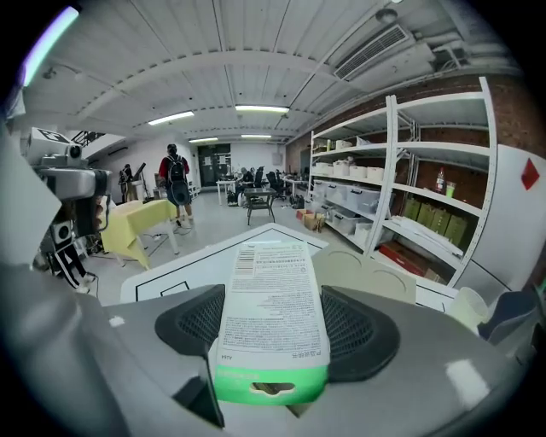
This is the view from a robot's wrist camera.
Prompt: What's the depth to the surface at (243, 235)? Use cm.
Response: 48.4cm

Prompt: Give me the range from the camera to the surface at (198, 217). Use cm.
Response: 294.3cm

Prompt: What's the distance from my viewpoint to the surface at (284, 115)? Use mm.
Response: 2745mm

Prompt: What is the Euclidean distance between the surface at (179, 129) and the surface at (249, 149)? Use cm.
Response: 302.8cm

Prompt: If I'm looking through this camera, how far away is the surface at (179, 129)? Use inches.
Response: 139.1in

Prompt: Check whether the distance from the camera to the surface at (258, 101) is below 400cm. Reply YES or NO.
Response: YES

